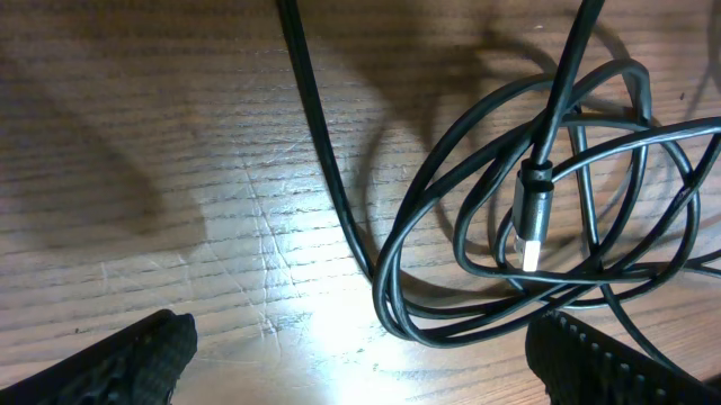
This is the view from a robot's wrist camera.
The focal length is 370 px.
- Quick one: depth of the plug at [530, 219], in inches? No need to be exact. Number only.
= 4
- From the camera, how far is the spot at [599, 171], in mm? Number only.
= 160
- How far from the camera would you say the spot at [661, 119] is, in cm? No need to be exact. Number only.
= 16
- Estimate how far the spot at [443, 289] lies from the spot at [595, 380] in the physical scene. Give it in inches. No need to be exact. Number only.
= 4
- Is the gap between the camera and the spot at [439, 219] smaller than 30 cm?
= Yes
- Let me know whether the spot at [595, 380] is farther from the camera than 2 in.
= Yes
